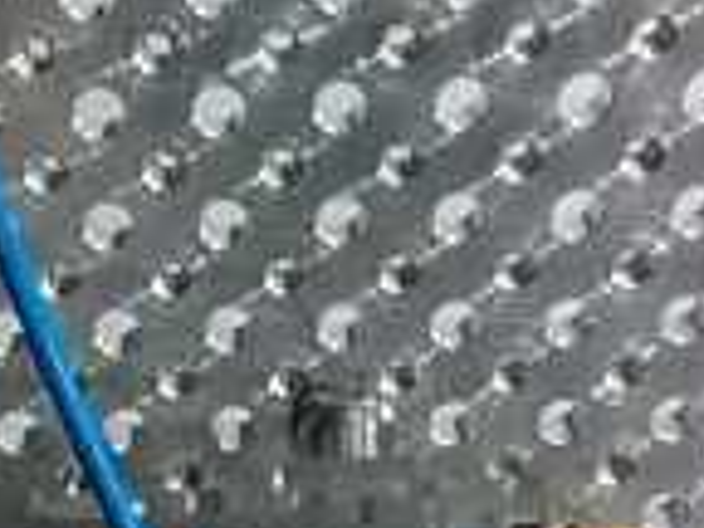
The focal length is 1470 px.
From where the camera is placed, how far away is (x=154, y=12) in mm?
239

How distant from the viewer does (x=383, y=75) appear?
0.244 metres

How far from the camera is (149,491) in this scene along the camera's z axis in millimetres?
272

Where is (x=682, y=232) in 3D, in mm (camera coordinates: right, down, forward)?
(56, -5, 257)

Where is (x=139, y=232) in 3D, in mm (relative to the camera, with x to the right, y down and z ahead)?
(-37, -6, 253)

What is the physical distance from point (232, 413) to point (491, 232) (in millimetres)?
57

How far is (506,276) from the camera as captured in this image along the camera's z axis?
25.9 cm

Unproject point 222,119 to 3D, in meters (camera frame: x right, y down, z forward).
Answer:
(-0.022, -0.024, 0.246)

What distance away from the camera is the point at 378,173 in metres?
0.251

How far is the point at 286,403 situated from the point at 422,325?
2.9 centimetres

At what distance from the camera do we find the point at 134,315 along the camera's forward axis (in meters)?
0.259

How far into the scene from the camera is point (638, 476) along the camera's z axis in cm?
27.5

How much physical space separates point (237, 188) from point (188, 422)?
4.6 cm

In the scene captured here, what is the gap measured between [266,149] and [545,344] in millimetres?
61

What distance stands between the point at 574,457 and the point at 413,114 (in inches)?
2.85

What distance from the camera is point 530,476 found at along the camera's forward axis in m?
0.275

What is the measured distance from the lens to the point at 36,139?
24.6 centimetres
